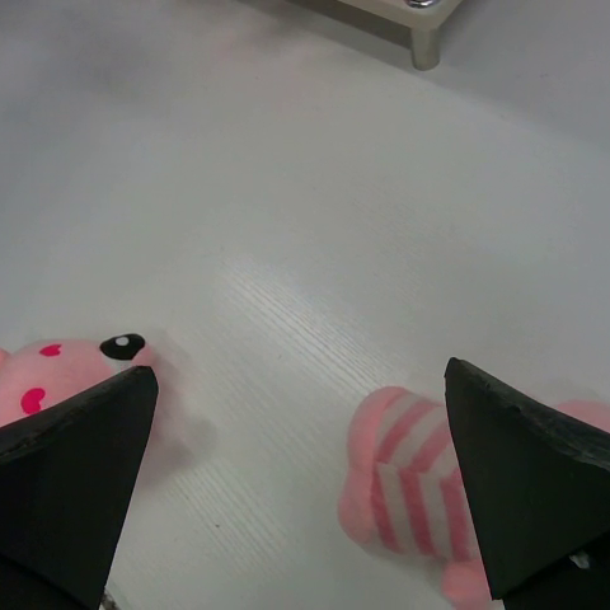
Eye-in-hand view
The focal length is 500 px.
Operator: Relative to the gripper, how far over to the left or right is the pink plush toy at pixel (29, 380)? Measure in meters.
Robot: Left: 0.17m.
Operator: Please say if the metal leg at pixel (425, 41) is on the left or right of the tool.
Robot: Right.
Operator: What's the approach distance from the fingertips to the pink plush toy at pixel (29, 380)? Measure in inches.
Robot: 3in.
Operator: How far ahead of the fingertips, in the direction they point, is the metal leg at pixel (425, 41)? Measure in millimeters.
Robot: 346mm.
